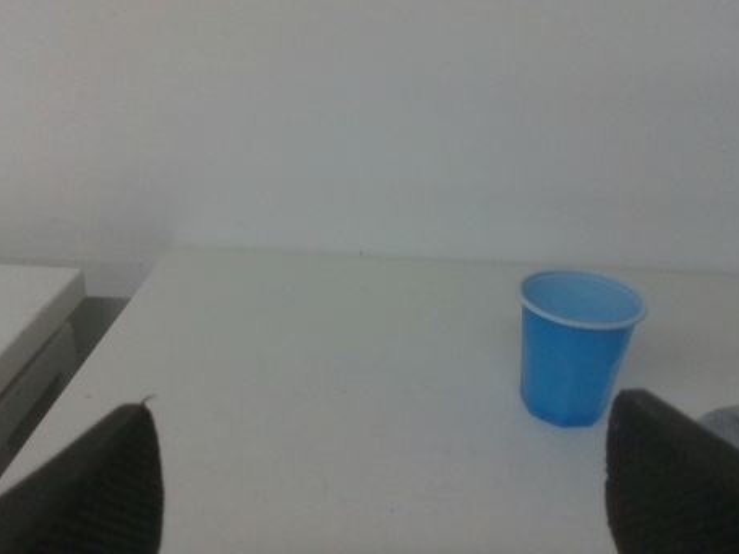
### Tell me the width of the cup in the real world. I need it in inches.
2.2 inches.

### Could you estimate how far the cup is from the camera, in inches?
16.2 inches.

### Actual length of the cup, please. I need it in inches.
3.6 inches.

